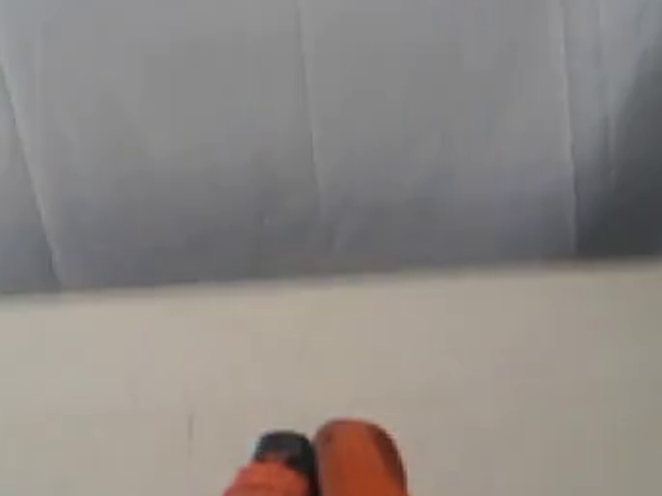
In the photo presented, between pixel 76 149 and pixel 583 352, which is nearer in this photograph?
pixel 583 352

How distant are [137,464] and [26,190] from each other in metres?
0.353

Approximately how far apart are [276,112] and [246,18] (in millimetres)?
82

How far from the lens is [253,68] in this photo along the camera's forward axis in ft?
2.524

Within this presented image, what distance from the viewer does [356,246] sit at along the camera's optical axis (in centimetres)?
85.1

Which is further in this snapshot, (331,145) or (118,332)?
(331,145)

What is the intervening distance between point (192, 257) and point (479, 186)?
26.2 cm

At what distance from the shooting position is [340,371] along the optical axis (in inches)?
24.55

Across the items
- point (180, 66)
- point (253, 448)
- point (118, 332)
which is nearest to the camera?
point (253, 448)

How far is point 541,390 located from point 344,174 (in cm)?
29.5

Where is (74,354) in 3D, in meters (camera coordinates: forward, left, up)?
(0.658, 0.179, -0.074)

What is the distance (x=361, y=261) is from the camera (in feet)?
2.815

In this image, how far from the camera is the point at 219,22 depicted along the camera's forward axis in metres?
0.751

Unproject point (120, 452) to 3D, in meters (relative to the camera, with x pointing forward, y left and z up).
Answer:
(0.557, 0.124, -0.120)

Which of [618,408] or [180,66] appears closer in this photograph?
[618,408]

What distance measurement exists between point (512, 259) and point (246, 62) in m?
0.298

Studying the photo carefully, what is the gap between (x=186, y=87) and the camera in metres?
0.775

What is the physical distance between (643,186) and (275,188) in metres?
0.320

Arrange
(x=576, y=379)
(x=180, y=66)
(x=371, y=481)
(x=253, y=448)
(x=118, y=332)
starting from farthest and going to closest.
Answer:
(x=180, y=66)
(x=118, y=332)
(x=576, y=379)
(x=253, y=448)
(x=371, y=481)

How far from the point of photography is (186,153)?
0.802 meters

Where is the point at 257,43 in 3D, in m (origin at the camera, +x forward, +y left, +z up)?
(0.760, 0.059, 0.164)

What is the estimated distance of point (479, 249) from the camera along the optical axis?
857 millimetres

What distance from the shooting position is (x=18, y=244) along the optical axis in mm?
839
